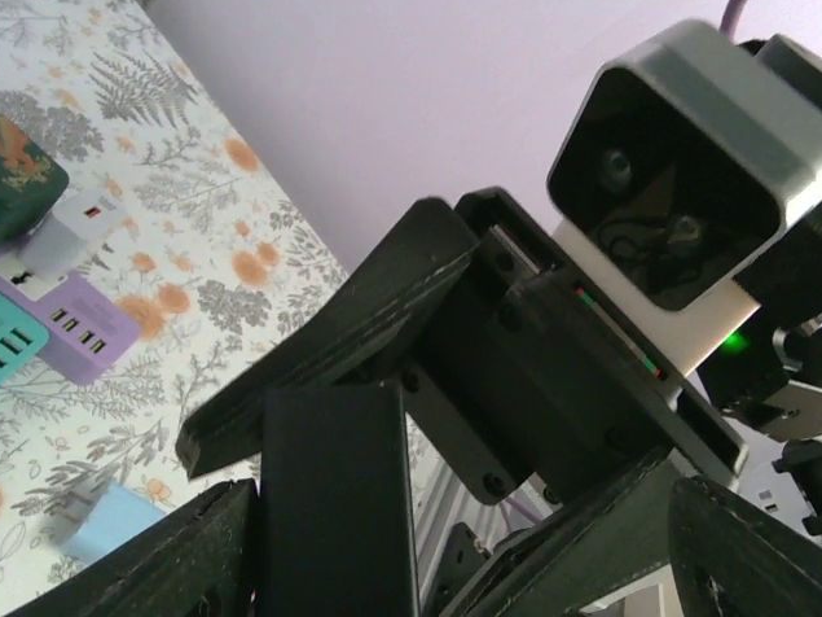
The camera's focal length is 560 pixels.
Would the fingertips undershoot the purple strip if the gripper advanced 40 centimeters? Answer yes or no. no
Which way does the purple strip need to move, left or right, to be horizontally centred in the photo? right
